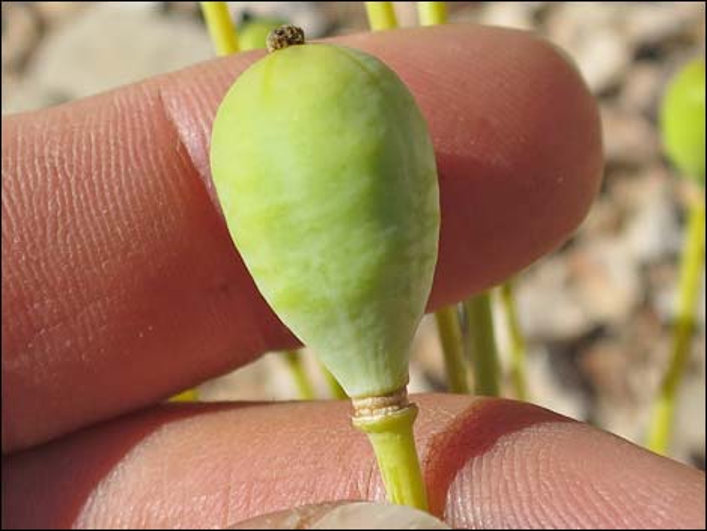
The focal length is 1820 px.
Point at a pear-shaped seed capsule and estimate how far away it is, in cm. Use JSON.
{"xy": [333, 212], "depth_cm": 10.9}
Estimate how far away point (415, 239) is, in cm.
11.2
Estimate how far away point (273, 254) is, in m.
0.11
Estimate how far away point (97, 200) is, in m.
0.15
